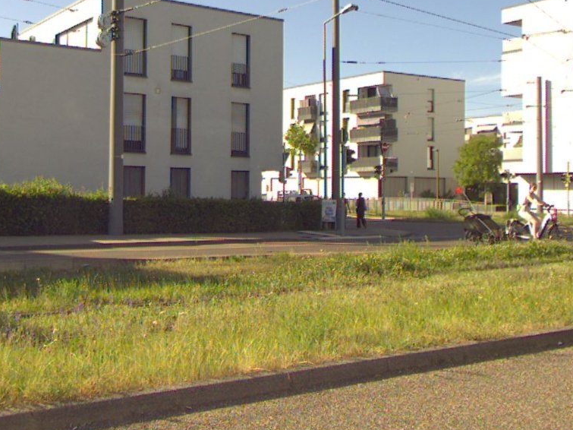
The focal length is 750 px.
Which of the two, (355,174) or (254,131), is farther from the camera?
(355,174)

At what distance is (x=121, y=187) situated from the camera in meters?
29.0

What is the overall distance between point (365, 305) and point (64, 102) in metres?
20.8

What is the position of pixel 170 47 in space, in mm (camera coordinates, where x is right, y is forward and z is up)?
(-4783, 30465, 6674)

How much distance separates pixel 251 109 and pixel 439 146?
175ft

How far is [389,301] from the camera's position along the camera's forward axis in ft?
30.0

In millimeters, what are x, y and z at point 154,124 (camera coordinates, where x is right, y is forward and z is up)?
(-5315, 29786, 3488)

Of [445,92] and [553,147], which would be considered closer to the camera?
[553,147]

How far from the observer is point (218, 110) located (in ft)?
105

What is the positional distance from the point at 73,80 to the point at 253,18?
31.7ft

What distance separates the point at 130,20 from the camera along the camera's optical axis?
95.2 feet

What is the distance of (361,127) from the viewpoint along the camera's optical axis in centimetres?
7868

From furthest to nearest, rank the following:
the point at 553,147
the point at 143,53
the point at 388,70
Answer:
the point at 388,70
the point at 553,147
the point at 143,53

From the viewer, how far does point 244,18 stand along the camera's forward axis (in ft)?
108

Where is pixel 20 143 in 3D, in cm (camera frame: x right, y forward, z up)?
(-956, 2577, 247)

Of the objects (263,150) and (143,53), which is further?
(263,150)

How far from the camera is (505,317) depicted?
7.86 metres

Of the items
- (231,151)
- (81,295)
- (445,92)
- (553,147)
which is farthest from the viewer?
(445,92)

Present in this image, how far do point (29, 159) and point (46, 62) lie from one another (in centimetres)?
357

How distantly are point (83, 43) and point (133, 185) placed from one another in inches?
228

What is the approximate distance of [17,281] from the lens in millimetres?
10494

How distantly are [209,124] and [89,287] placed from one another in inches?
882

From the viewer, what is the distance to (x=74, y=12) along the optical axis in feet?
96.6
